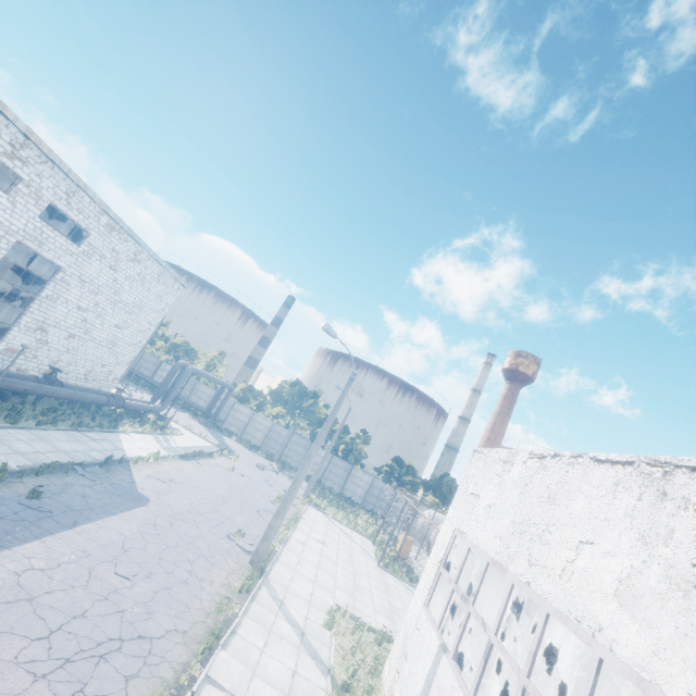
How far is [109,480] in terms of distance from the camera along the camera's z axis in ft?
47.6

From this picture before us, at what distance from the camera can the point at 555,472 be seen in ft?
25.0

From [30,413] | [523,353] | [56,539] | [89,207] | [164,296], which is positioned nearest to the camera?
[56,539]

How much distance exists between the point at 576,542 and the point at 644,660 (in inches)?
77.9

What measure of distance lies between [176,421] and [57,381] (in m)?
14.2

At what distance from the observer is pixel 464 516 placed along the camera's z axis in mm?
10961

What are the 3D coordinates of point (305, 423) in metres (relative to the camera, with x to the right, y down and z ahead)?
(-5.72, 10.07, 46.38)

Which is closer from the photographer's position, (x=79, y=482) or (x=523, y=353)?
(x=79, y=482)

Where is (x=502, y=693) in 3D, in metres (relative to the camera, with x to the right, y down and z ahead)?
(4.62, 10.29, 10.37)

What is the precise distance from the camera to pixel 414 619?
1079 centimetres

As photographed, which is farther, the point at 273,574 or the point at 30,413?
the point at 30,413

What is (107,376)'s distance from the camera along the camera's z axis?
27.5 metres

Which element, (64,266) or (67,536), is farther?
(64,266)

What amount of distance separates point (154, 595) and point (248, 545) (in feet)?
20.9

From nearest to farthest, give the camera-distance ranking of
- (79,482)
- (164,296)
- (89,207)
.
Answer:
(79,482), (89,207), (164,296)

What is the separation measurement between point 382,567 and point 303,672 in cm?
1439

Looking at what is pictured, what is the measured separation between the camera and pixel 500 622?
23.2 feet

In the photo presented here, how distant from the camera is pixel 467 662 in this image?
10016 millimetres

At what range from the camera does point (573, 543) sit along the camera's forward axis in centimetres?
614

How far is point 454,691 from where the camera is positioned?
731 centimetres

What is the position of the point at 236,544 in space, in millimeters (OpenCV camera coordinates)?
(-4767, 8395, 14883)

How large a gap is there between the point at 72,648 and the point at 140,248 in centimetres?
2395

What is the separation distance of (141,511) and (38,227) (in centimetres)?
1559
